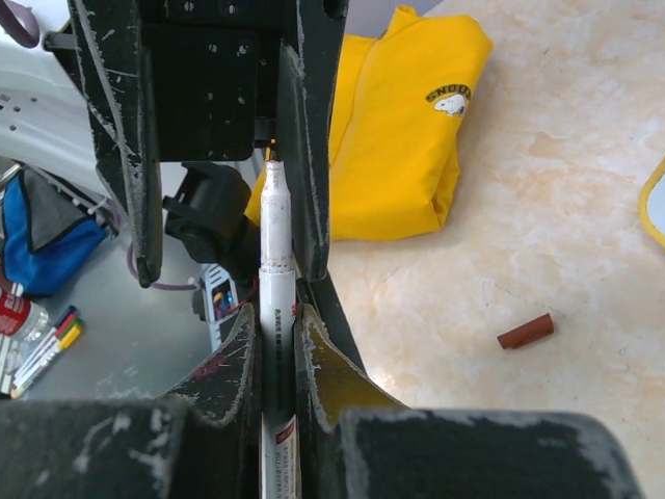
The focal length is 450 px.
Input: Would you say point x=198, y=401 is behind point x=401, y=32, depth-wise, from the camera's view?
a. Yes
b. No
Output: b
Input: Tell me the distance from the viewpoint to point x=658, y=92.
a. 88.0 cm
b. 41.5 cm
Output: b
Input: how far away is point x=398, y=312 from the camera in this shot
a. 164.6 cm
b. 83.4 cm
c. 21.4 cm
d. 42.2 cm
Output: d
